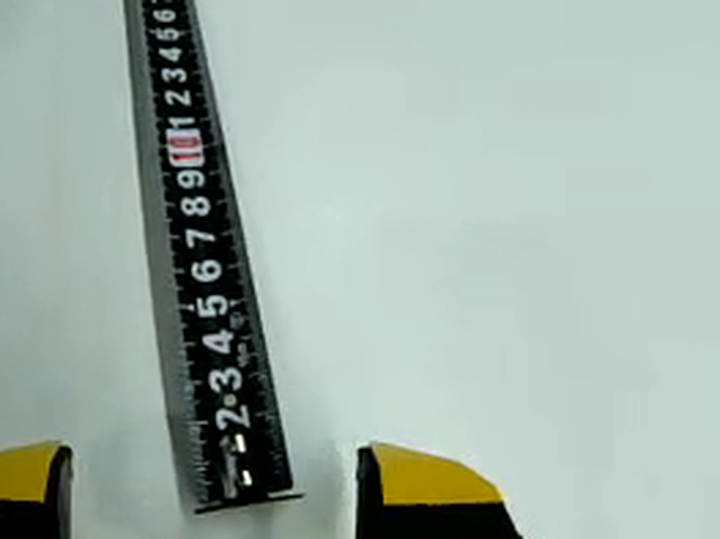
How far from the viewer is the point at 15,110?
16.3 cm

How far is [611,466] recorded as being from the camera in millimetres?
167

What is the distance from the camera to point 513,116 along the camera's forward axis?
0.207m

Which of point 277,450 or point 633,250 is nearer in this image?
point 277,450

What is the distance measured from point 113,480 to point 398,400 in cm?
7.8

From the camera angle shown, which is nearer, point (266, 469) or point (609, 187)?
point (266, 469)

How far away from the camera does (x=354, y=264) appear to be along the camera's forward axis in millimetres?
171

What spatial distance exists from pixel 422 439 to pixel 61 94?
158 mm

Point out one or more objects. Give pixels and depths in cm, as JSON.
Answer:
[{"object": "blade", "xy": [190, 209], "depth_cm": 15.5}]

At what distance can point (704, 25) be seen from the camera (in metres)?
0.269

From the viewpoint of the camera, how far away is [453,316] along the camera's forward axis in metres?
0.172

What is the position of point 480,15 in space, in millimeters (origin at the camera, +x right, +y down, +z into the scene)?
(55, -103, 224)

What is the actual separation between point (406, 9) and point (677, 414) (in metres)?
0.184

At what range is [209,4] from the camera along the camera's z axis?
0.643 ft

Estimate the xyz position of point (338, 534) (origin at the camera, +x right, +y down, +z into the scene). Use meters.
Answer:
(-0.002, 0.070, 0.143)

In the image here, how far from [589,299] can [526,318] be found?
0.027 m

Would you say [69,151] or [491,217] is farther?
[491,217]

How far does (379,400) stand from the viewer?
158 millimetres
